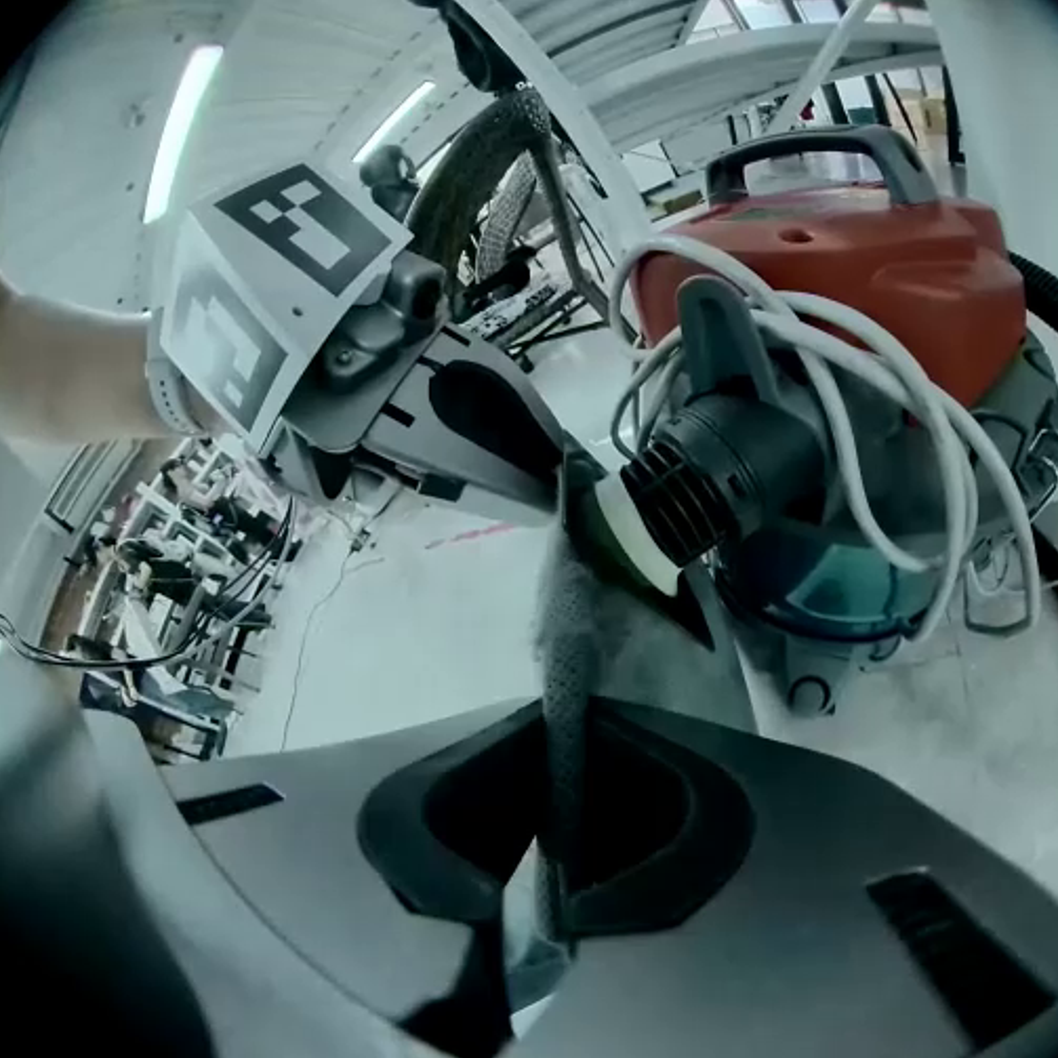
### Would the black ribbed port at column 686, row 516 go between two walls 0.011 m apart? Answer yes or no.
no

